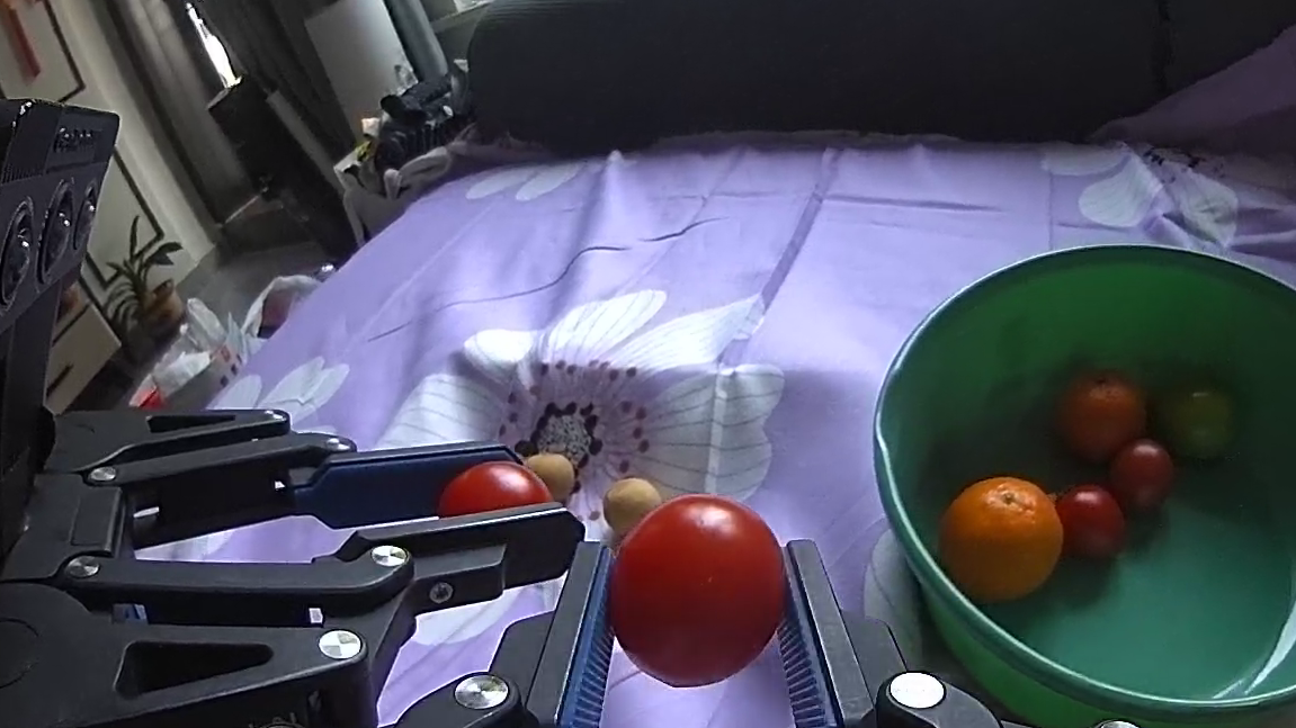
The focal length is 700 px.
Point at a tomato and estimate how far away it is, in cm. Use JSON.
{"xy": [702, 573], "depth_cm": 10.4}
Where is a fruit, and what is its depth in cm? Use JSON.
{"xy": [1002, 532], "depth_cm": 21.5}
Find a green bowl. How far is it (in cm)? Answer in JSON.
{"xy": [1234, 547], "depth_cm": 20.7}
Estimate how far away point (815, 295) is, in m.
0.398
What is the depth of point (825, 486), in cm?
27.1
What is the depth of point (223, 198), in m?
2.082
